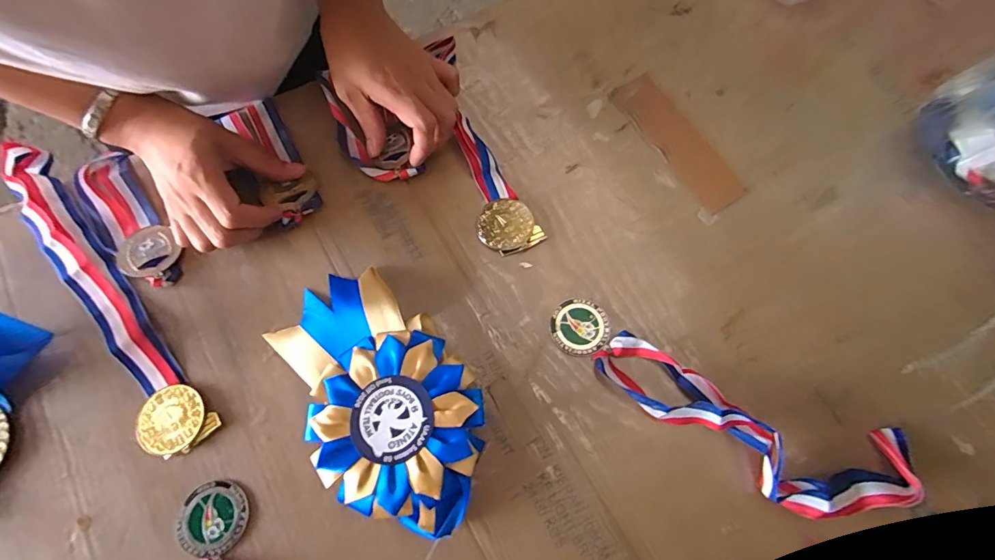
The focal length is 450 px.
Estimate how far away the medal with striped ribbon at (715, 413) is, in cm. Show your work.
Edge pixels: (555, 343), (924, 496)
Actual size: about 30.7 cm
Size in pixels = sqrt((924 - 555)^2 + (496 - 343)^2) = 399 px
Distance from the camera = focal length * actual size / size in pixels = 450 * 30.7 / 399 = 34.6 cm
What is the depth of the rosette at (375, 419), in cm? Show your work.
Edge pixels: (303, 298), (470, 500)
Actual size: about 19.7 cm
Size in pixels = sqrt((470 - 303)^2 + (500 - 298)^2) = 262 px
Distance from the camera = focal length * actual size / size in pixels = 450 * 19.7 / 262 = 33.8 cm
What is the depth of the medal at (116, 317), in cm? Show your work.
Edge pixels: (0, 147), (192, 448)
Actual size: about 29.3 cm
Size in pixels = sqrt((192 - 0)^2 + (448 - 147)^2) = 357 px
Distance from the camera = focal length * actual size / size in pixels = 450 * 29.3 / 357 = 36.9 cm
